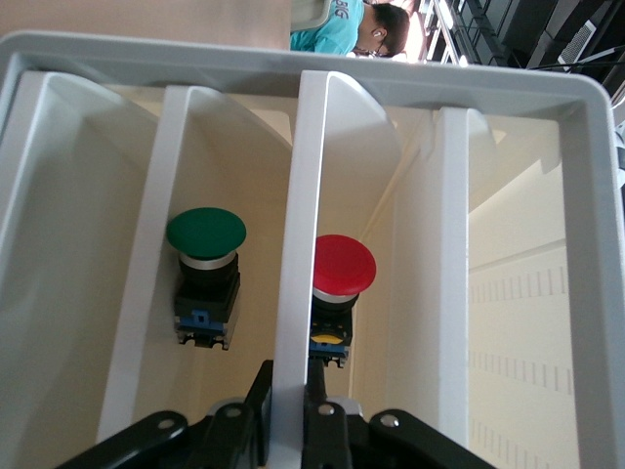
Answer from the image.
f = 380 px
Operator: depth of the green-capped button at (x=205, y=234)
Measure in inches. Roughly is fine.
Robot: That's 7 in.
Operator: Where along the depth axis is point (x=128, y=291), counting from the camera, in inches? Roughly is fine.
Robot: 6 in from the camera.
Operator: What is the direct line distance between the green-capped button at (x=205, y=234) and the red-capped button at (x=343, y=266), in inches? Roughly is fine.
Robot: Estimated: 3 in.
Operator: Depth of the red-capped button at (x=343, y=266) from the viewer, in inches? Roughly is fine.
Robot: Its depth is about 7 in.
Operator: Compute the depth of point (x=559, y=453) in camera coordinates. Measure in inches. Roughly is fine.
Robot: It's roughly 7 in from the lens.
Operator: In three-dimensional space, how far apart are point (x=128, y=291) and point (x=55, y=26), in inches? Roughly is fine.
Robot: They're about 7 in apart.
Operator: What's the camera depth reading for point (x=144, y=54), in inches? Roughly is fine.
Robot: The depth is 7 in.
